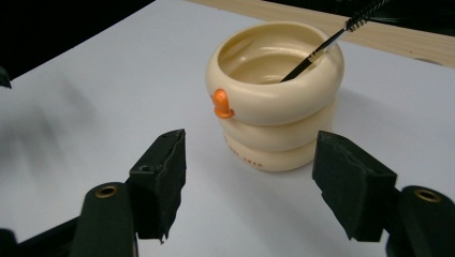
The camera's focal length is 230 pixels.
- camera-to-orange knob distance (cm): 16.1
- the cream cup max extent (cm): 12.7
- the cream cup - width (cm): 8.9
- Distance (the orange knob located at (222,103), the white desk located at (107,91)) (cm): 27.4
- the cream cup vs the white desk nearer: cream cup
